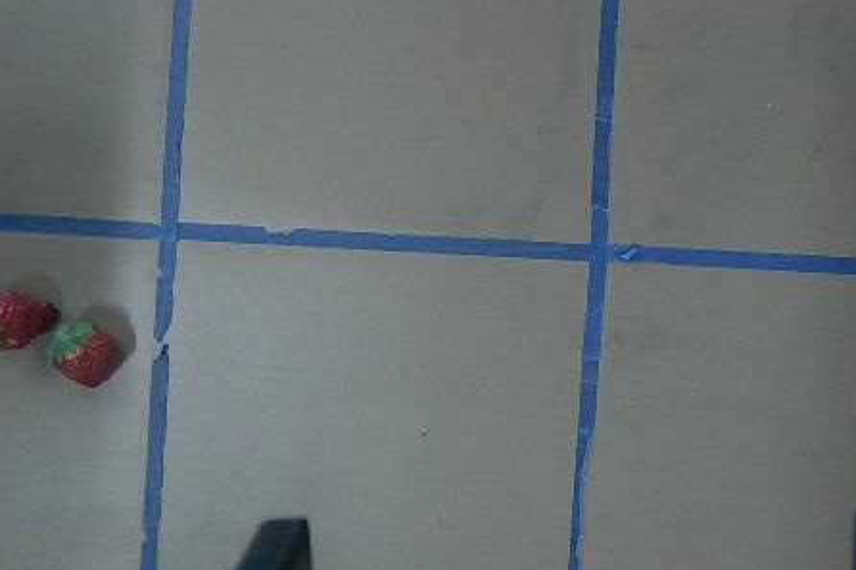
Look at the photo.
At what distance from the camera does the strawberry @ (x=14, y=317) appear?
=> 48.1 cm
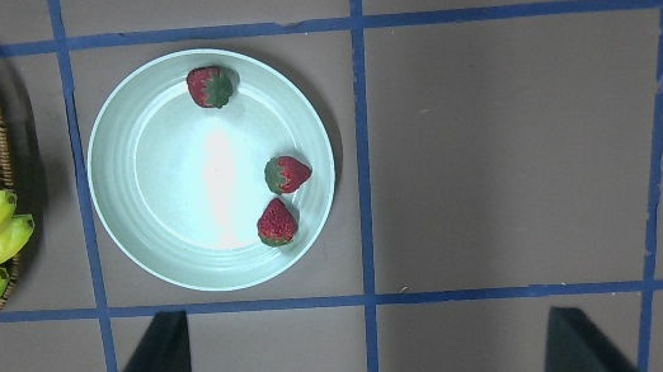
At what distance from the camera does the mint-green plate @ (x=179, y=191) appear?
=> 49.4 cm
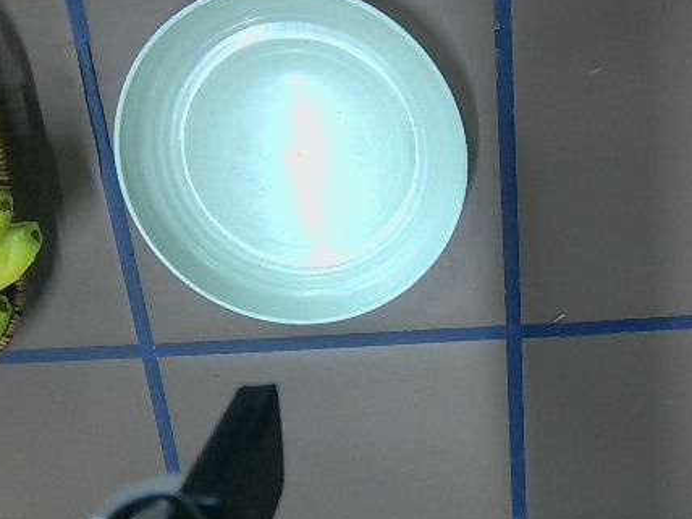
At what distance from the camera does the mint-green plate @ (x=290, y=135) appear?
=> 43.7 cm
